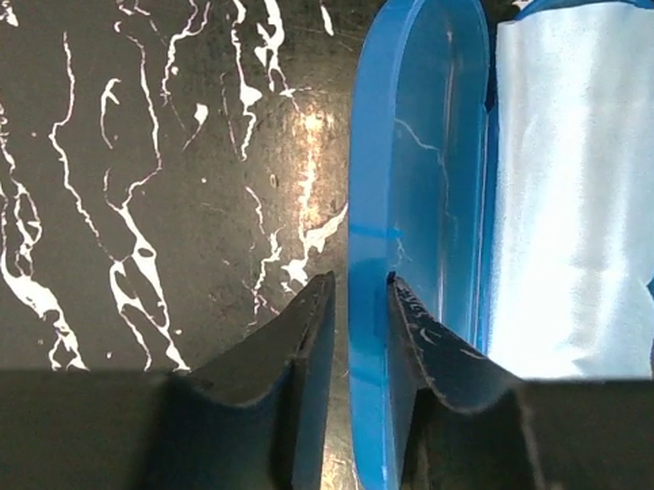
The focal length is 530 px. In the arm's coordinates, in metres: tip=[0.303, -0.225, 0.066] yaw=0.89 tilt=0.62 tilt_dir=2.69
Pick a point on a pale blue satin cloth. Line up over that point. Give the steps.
Pale blue satin cloth: at (580, 201)
Spot straight below the gripper: (358, 287)
Error right in the image ≈ 0.062 m
Error up in the image ≈ 0.023 m
Image right, in the arm's axes = (cos(yaw), sin(yaw)) = (cos(0.89), sin(0.89)) = (0.629, 0.777)
Image up, in the arm's axes = (-sin(yaw), cos(yaw)) = (-0.777, 0.629)
Move = error right · image right + error up · image up = 0.062 · (0.629, 0.777) + 0.023 · (-0.777, 0.629) = (0.021, 0.063) m
New position = tip + move = (0.303, -0.225) + (0.021, 0.063) = (0.324, -0.162) m
Length of the move = √(0.021² + 0.063²) = 0.066 m
Lined up before the move (within 0.02 m)? 0.066 ≥ 0.02, so no
